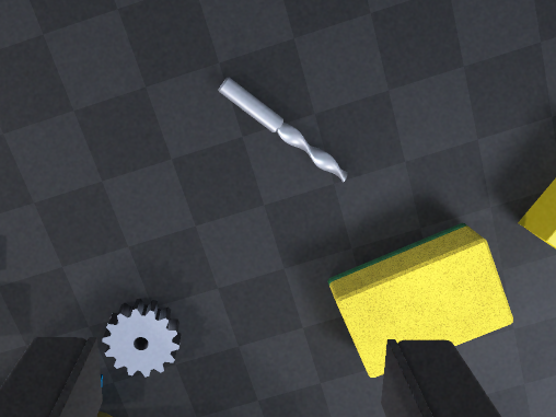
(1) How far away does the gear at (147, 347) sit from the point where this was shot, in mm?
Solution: I'd say 394 mm.
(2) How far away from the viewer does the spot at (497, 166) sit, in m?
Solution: The depth is 0.394 m.
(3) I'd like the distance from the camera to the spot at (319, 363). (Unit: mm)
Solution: I'd estimate 429 mm.
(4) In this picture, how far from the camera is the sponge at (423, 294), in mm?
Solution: 379 mm, roughly.
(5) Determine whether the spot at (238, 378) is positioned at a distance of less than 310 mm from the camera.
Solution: No
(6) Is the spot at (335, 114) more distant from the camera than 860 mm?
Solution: No
